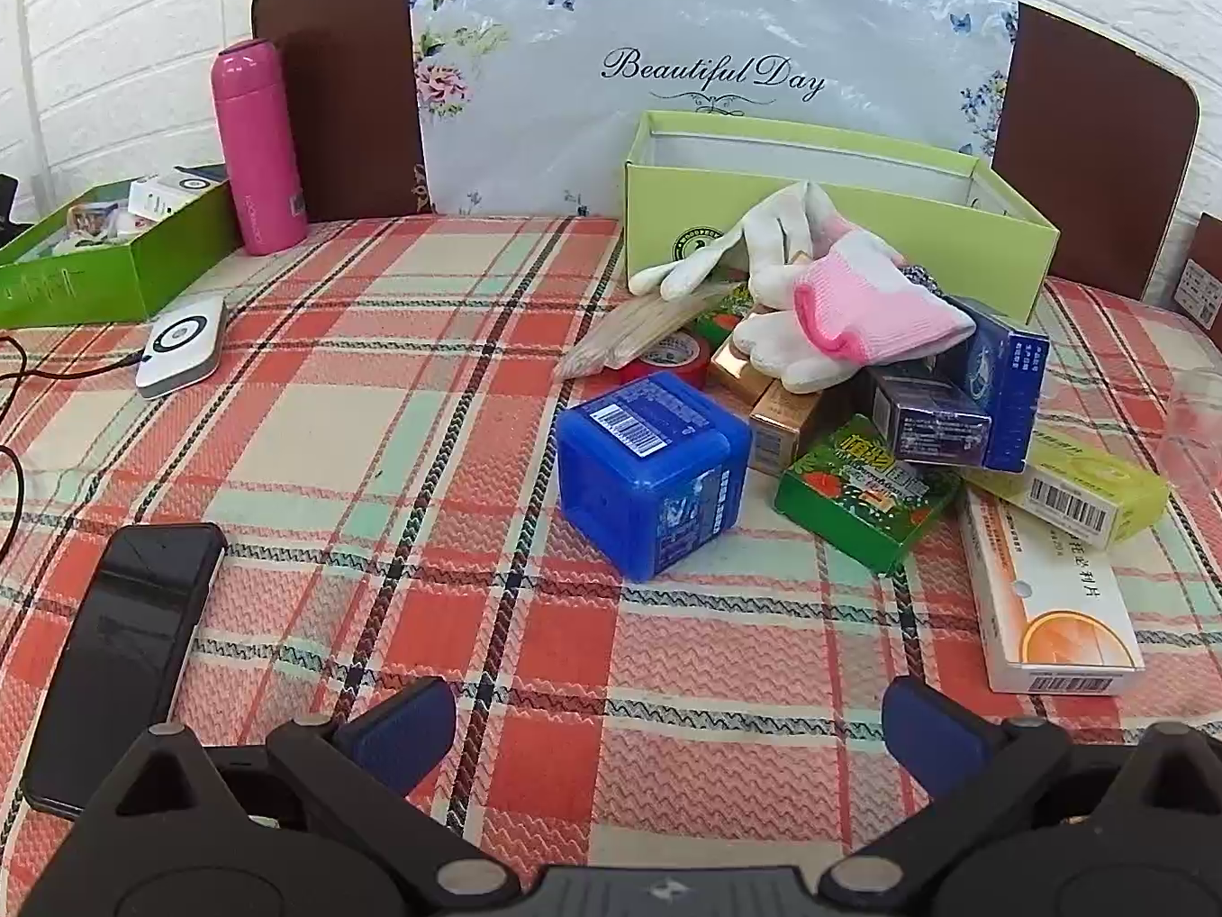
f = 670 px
Question: Which way, left or right, should you tell someone standing in front of the camera and facing it to turn so the plaid cloth at (368, 435) is straight ahead?
Answer: right

Question: Should a rope on the pink bottle at (248, 89) be pulled leftwards to centre it in the frame?
Answer: no

Question: With the camera turning leftward, would whatever is at the centre of the current view leave the shot earlier or later than the pink bottle at (248, 89)?
Answer: earlier

Question: If the arm reached for the image centre instead of the plaid cloth at (368, 435), which way would it need to shift to reach the plaid cloth at (368, 435), right or left?
Answer: left

